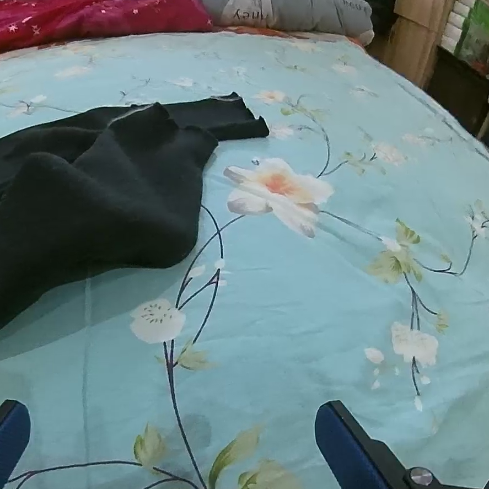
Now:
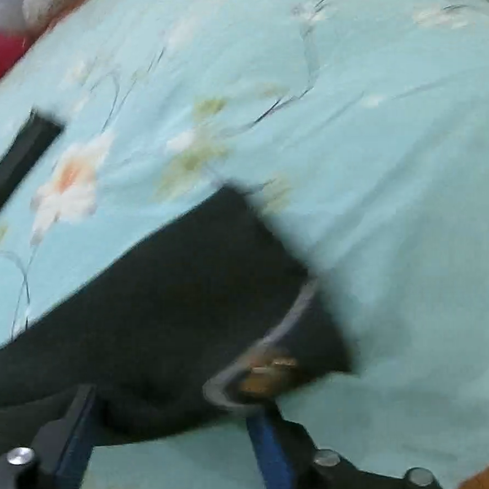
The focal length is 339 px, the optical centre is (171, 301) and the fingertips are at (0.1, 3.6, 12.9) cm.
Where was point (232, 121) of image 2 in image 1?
[422, 258]
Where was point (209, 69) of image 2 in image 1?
[409, 206]
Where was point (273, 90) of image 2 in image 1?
[446, 258]
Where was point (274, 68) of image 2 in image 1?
[449, 244]
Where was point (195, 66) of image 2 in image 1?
[400, 194]
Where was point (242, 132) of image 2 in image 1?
[427, 270]
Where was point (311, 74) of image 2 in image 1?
[467, 266]
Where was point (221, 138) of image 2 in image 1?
[417, 264]
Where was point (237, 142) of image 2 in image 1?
[425, 275]
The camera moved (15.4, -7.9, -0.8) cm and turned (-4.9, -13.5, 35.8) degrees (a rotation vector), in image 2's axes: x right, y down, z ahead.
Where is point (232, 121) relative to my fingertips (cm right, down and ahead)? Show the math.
Same point in image 1: (422, 258)
Lens distortion: too large to triangulate
Estimated depth: about 17.7 cm
Right of the camera: about 3.6 cm
Down from the camera: about -10.6 cm
From the fingertips = (right, down, depth) - fingertips = (3.6, -10.6, 17.7) - (0.1, 3.6, 12.9) = (3.5, -14.2, 4.8) cm
Would the fingertips close on that exact spot? no
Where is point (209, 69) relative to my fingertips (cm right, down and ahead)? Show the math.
Same point in image 1: (409, 206)
Lens distortion: too large to triangulate
Estimated depth: about 20.7 cm
Right of the camera: about 2.8 cm
Down from the camera: about -17.2 cm
From the fingertips = (right, down, depth) - fingertips = (2.8, -17.2, 20.7) - (0.1, 3.6, 12.9) = (2.7, -20.8, 7.8) cm
Would the fingertips close on that exact spot? no
